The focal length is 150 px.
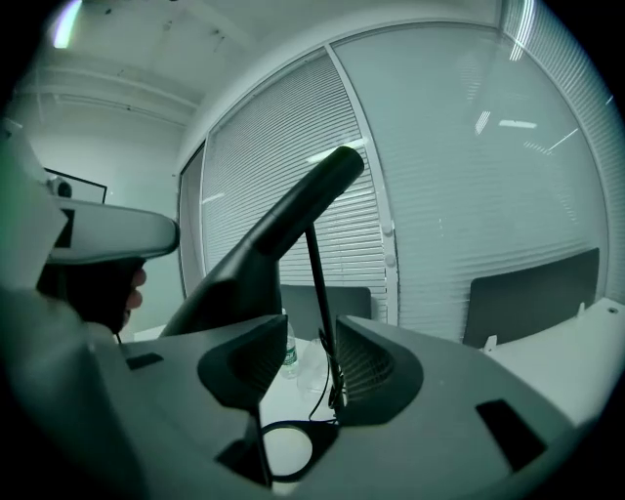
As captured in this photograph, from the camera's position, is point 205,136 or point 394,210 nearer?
point 394,210

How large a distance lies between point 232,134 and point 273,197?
0.72 m

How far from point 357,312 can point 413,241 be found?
0.29m

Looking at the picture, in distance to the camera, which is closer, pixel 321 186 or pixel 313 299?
pixel 321 186

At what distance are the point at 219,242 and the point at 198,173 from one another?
3.467 ft

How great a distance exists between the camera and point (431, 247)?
0.38 m

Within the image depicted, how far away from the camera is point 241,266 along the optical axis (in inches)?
4.57

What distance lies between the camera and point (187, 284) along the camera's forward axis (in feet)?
4.86

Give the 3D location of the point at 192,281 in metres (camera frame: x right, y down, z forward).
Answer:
(-1.474, 0.423, 1.503)

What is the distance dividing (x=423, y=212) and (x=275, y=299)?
0.47 meters

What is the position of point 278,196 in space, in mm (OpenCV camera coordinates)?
(-155, -233, 648)

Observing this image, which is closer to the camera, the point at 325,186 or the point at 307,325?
the point at 325,186

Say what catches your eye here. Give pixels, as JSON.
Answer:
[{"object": "black ring", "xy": [288, 448]}]

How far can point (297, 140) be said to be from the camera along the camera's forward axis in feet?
1.93

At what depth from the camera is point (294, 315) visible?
0.59m

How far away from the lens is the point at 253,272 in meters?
0.12

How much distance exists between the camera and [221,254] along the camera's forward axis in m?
0.89

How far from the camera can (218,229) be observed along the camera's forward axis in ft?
2.94
